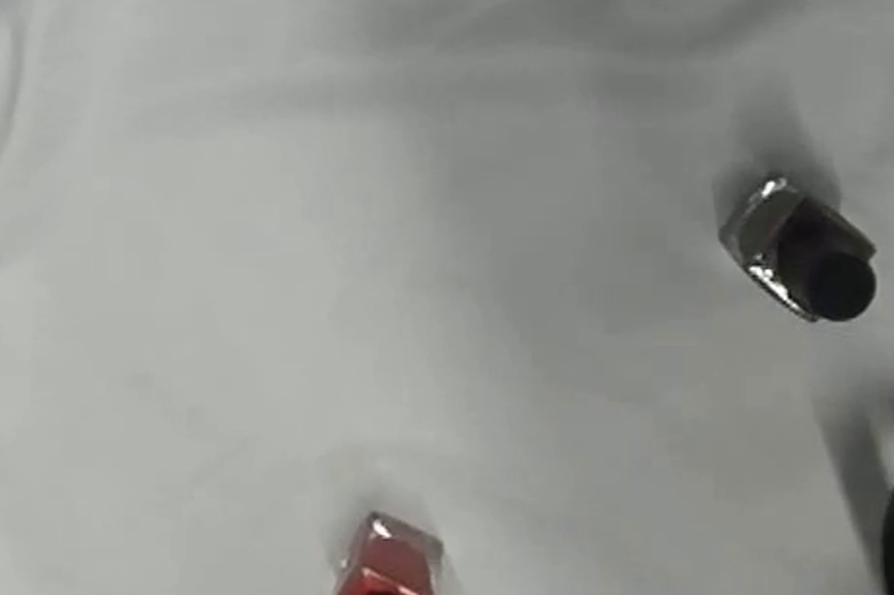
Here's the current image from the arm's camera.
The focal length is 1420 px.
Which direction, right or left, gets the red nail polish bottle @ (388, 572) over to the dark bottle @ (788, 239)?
right
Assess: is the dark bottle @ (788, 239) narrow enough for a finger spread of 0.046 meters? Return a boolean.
true
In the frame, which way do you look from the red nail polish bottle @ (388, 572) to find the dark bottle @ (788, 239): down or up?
up
